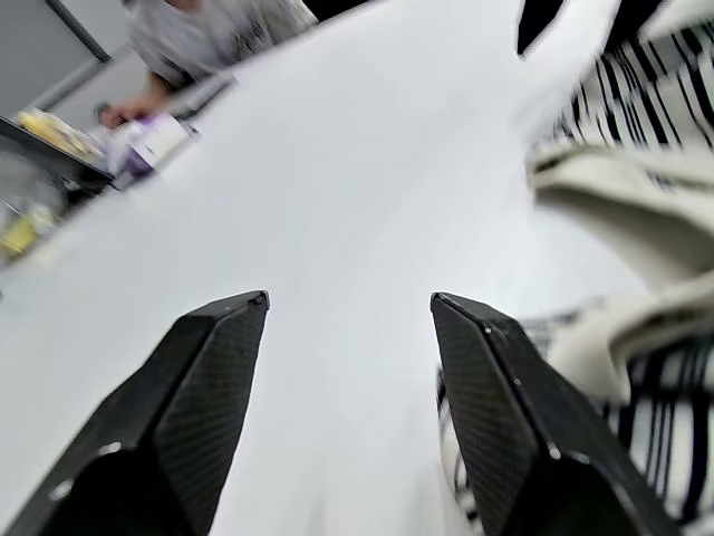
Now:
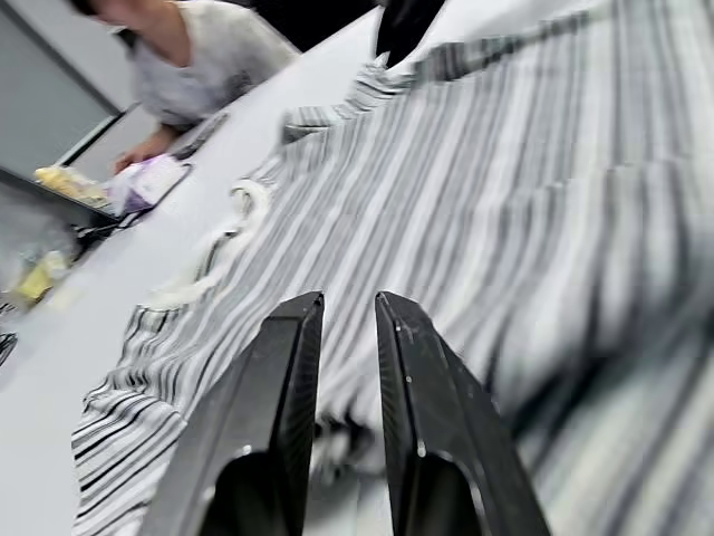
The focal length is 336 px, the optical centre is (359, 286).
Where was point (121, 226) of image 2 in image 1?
[115, 185]
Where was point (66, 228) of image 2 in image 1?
[53, 181]
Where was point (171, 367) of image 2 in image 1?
hidden
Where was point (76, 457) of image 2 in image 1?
hidden
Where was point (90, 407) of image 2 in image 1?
hidden
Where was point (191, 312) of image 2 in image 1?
hidden
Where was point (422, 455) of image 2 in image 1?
on the gripper
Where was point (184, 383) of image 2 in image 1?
hidden
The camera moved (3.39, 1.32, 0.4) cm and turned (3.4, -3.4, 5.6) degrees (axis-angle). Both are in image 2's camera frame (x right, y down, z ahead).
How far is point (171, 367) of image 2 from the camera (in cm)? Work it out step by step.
Same point in image 1: hidden, so can't triangulate
Depth ≈ 22.4 cm
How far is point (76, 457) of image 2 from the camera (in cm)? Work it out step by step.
Same point in image 1: hidden, so can't triangulate
Depth ≈ 22.2 cm
